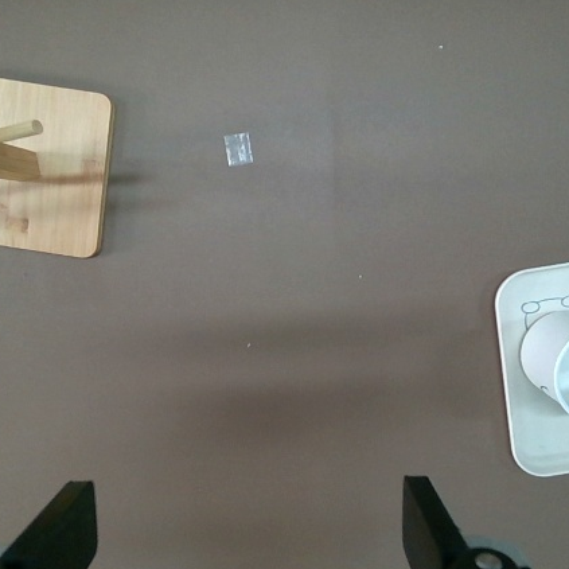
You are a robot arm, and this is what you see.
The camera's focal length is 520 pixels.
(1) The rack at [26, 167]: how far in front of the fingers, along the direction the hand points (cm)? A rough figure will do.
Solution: ~34 cm
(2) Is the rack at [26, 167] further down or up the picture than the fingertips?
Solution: up
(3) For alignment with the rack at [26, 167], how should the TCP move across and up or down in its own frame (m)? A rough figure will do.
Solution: 0.23 m to the left and 0.15 m up
